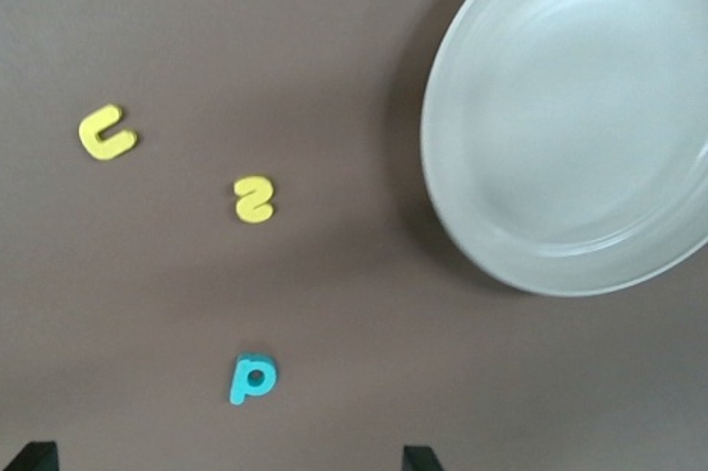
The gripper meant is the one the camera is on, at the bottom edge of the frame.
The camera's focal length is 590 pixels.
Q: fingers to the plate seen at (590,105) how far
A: 27.2 cm
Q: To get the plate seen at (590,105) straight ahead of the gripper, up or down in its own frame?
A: up
